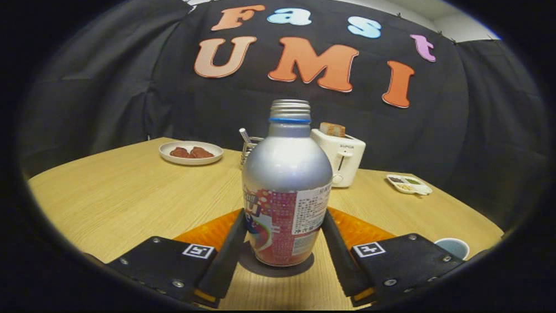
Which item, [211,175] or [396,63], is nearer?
[211,175]

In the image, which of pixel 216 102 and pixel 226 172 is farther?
pixel 216 102

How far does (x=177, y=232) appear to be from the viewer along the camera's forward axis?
8.42 inches

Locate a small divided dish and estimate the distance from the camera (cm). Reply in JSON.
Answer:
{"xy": [408, 184], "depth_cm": 53.7}

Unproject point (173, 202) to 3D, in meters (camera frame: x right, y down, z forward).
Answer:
(-0.193, 0.100, 0.288)

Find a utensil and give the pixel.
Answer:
(249, 148)

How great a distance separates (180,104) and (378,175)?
1.044 meters

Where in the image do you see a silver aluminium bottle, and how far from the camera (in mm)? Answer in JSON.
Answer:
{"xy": [286, 185], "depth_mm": 106}

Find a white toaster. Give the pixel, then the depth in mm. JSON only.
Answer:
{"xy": [343, 160], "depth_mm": 476}

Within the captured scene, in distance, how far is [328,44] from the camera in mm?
672

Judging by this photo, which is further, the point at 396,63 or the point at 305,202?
the point at 396,63

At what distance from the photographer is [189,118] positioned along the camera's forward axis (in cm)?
86.9

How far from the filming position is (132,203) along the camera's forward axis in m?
0.240

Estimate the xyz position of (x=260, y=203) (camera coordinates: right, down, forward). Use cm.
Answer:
(-1.1, 3.5, 11.4)

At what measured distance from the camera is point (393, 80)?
0.669m

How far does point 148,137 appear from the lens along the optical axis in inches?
33.52

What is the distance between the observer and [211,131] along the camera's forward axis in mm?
870

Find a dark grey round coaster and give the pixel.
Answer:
[301,269]

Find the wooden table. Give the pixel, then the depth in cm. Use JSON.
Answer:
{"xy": [129, 202], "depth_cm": 23.8}

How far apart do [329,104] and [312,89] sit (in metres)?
0.105

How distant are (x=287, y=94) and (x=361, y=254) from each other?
0.787m

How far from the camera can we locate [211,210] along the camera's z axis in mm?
299

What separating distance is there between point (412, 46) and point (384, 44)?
19.3 cm
